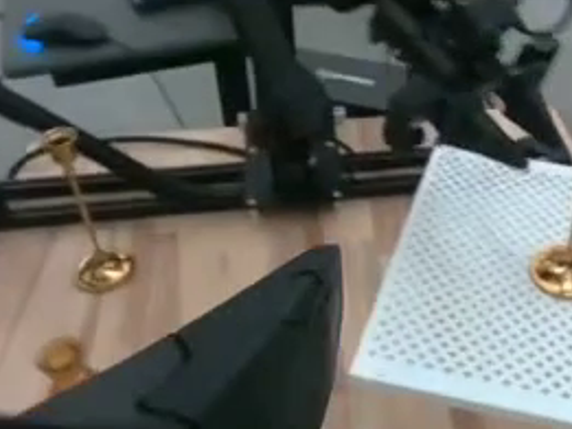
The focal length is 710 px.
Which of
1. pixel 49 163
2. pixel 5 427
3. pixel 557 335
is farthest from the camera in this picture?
pixel 49 163

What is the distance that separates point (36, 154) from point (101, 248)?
211mm

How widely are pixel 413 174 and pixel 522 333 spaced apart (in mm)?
395

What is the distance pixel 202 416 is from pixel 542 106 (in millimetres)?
587

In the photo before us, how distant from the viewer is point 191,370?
72 millimetres

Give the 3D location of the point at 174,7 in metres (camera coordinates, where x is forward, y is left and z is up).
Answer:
(1.230, 0.181, 0.347)

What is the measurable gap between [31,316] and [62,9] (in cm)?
58.4

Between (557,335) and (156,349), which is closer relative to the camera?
(156,349)

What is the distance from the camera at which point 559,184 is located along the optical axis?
0.729m

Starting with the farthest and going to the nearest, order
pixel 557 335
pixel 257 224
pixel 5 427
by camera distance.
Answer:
pixel 257 224
pixel 557 335
pixel 5 427

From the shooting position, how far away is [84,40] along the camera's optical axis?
114.2cm

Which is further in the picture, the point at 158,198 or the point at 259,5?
the point at 158,198

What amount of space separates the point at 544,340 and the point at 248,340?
1.848ft

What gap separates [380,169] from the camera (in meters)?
0.968

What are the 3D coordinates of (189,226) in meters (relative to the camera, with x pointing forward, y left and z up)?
(0.933, 0.113, -0.013)

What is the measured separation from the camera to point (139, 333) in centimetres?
81.6

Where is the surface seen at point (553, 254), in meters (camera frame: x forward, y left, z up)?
(0.651, -0.255, -0.041)

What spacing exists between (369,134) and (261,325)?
0.976m

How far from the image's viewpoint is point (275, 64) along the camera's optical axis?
32.82 inches

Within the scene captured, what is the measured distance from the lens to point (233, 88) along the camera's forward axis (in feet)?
4.032

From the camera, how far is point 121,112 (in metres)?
2.097

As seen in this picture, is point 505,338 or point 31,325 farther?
point 31,325

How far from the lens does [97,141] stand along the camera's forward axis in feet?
2.925
